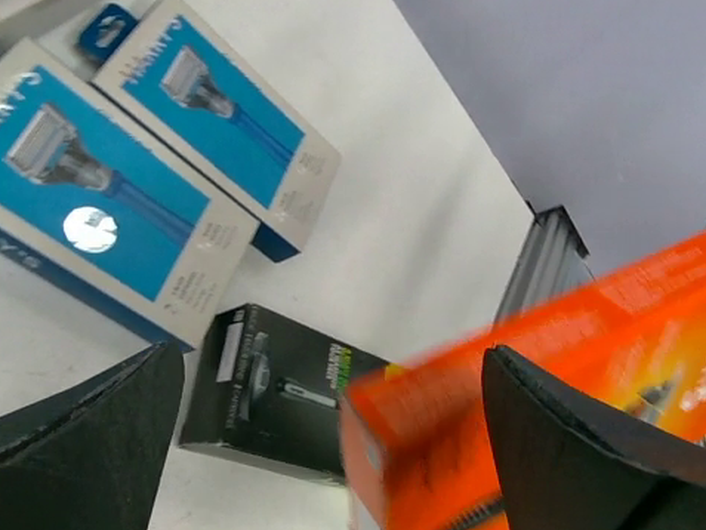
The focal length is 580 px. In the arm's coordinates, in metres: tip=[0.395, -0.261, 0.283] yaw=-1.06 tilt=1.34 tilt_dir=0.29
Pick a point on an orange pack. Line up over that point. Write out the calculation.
Orange pack: at (657, 338)
Spot straight below the gripper: (38, 433)
Offset right in the picture ~ 0.102 m
Offset up in the picture ~ 0.016 m
Picture right, in the arm's axes = (cos(yaw), sin(yaw)) = (cos(-1.06), sin(-1.06)) = (0.489, -0.872)
Picture up, in the arm's axes = (-sin(yaw), cos(yaw)) = (0.872, 0.489)
Move = offset right * picture right + offset up * picture up = 0.102 * (0.489, -0.872) + 0.016 * (0.872, 0.489) = (0.064, -0.081) m
Target = tip + move = (0.395, -0.261) + (0.064, -0.081) = (0.459, -0.342) m
Length of the move = sqrt(0.064**2 + (-0.081)**2) = 0.103 m
Lined up already (within 0.02 m)? 0.103 >= 0.02, so no
